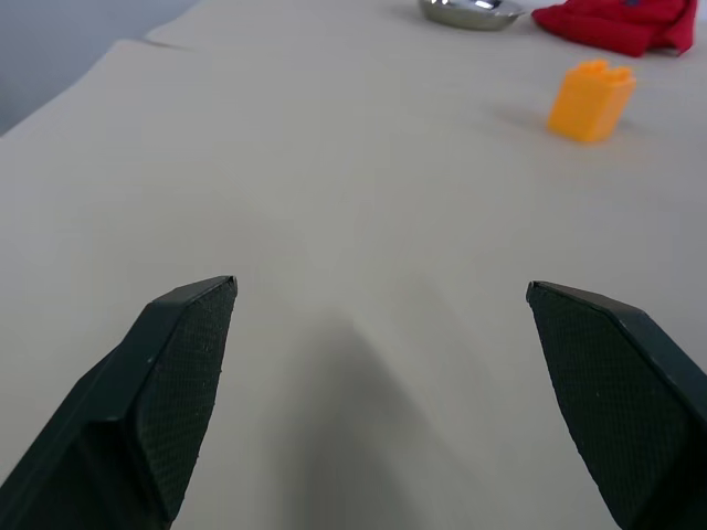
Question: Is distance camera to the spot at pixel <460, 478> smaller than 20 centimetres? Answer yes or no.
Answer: yes

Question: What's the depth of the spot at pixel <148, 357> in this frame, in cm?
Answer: about 6.3 centimetres

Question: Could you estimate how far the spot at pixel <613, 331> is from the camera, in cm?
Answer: about 7.1 centimetres

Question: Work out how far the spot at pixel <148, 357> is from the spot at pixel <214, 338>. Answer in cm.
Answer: about 2.8 centimetres

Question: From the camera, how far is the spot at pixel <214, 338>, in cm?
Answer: about 9.1 centimetres

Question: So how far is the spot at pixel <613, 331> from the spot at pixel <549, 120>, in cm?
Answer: about 26.8 centimetres

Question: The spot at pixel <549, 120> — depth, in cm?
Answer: about 29.7 centimetres

